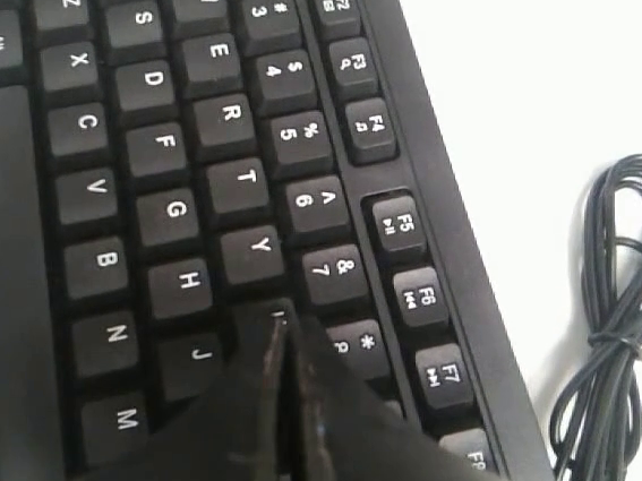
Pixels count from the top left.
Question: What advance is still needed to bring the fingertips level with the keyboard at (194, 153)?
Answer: 0.047 metres.

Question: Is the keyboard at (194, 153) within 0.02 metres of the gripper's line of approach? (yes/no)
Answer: no

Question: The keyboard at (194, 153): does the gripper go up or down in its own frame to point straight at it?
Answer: Up.

